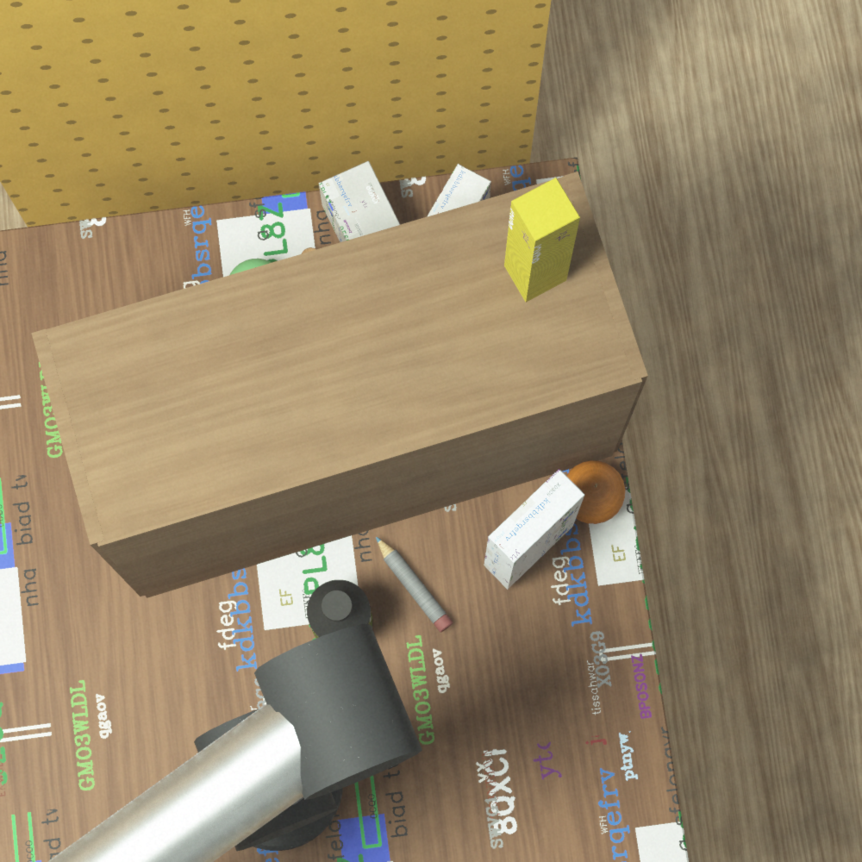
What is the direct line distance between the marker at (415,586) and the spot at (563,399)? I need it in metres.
0.36 m
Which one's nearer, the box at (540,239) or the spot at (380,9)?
The box at (540,239)
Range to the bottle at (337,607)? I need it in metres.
2.06 m
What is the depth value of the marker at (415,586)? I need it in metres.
2.19 m
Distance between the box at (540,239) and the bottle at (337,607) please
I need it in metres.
0.49 m
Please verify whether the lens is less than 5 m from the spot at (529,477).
Yes
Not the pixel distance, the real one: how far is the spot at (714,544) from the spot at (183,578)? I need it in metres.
1.10 m
